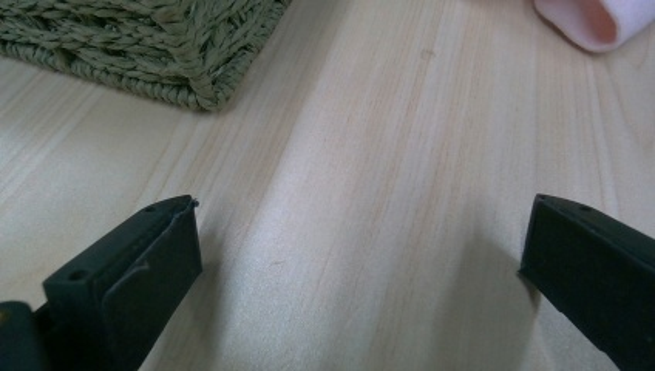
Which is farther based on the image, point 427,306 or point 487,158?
point 487,158

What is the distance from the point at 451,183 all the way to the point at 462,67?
0.054m

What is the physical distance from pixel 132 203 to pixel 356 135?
0.077m

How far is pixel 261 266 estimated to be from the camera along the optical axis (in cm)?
9.7

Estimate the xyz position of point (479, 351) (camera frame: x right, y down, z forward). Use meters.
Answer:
(0.040, 0.044, 0.088)

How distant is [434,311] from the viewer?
0.092 metres

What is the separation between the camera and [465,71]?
0.435 feet

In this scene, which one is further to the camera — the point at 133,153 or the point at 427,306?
the point at 133,153

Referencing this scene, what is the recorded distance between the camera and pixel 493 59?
0.446 ft

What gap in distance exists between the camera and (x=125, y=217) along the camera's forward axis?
0.337 feet

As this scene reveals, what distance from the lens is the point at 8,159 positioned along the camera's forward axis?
11.2 cm

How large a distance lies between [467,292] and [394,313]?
0.022 m

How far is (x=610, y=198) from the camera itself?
108 millimetres

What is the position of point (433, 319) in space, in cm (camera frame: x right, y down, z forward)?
(2.9, 3.7, 9.2)

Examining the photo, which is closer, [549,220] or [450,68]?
[549,220]

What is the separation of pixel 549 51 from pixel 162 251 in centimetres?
16.0

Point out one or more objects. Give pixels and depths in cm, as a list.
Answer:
- basket (176, 53): 9.8 cm

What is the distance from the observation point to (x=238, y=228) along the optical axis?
0.336 ft
